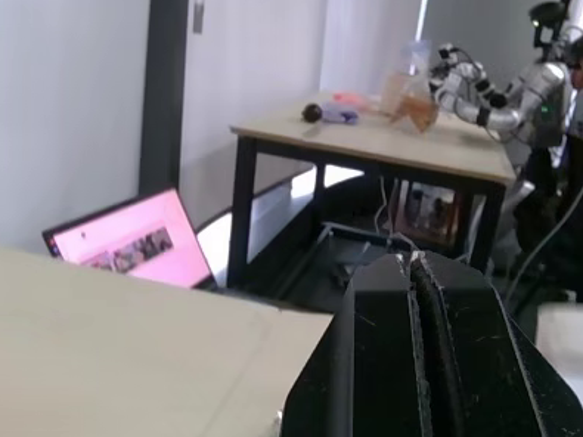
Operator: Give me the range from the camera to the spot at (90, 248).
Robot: 0.902 m.
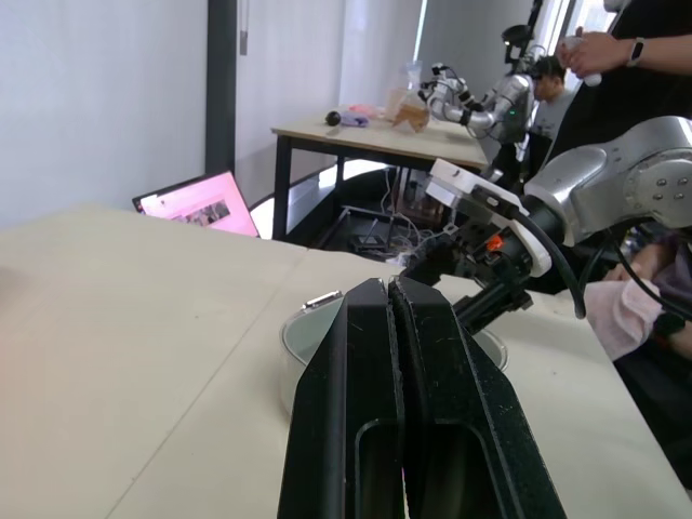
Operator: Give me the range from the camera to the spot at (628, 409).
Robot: 0.400 m.
